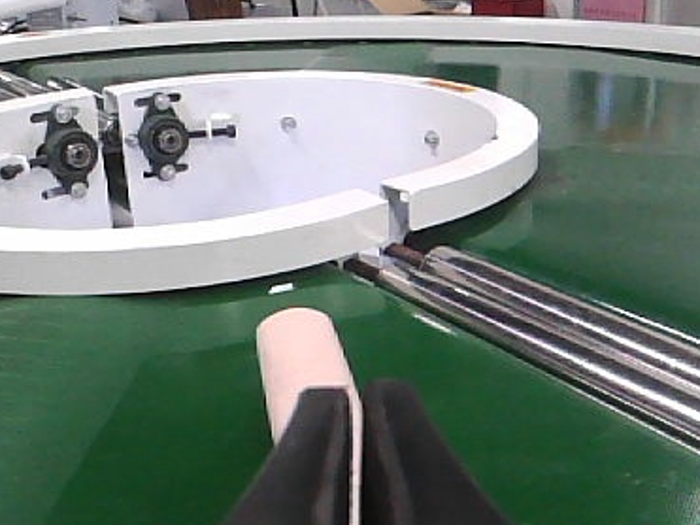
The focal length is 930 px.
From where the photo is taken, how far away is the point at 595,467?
0.43 m

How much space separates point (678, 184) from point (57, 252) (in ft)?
1.72

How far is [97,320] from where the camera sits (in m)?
0.59

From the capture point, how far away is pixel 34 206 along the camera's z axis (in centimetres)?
102.0

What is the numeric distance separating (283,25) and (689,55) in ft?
2.28

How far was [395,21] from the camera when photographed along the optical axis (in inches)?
64.09

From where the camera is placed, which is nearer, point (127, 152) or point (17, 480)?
point (17, 480)

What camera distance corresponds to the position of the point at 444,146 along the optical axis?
1022 millimetres

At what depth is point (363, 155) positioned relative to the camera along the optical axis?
1104 millimetres

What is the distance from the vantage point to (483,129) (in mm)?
906

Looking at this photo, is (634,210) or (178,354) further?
(634,210)

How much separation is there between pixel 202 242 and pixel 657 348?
287 mm

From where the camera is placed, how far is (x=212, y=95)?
1.13m

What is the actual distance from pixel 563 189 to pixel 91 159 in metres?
0.53

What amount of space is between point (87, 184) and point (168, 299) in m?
0.50

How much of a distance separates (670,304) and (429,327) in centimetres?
15.7

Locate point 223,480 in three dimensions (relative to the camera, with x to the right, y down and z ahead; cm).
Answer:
(-5.7, 9.9, 43.3)

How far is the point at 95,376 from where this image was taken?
52.2 cm

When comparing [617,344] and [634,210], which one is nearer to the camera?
[617,344]

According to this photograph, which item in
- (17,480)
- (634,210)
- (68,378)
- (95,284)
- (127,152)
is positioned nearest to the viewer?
(17,480)

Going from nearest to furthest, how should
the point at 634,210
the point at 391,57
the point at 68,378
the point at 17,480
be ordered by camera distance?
the point at 17,480
the point at 68,378
the point at 634,210
the point at 391,57

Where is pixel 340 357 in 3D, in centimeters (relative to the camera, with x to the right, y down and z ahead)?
(-0.4, 4.3, 42.4)

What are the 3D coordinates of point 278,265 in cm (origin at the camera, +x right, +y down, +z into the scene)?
(-4.8, 0.2, 63.1)
